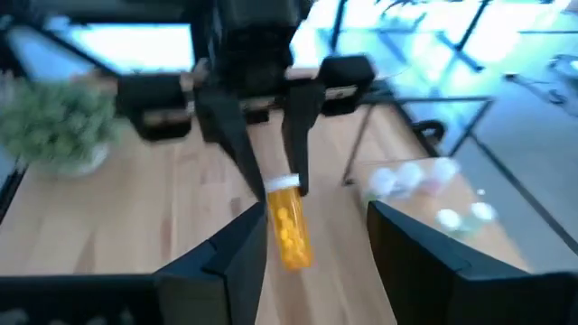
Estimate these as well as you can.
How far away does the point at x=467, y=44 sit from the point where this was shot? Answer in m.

Roughly 3.10 meters

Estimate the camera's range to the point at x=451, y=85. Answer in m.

Roughly 2.51 meters

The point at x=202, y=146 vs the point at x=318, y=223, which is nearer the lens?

The point at x=318, y=223

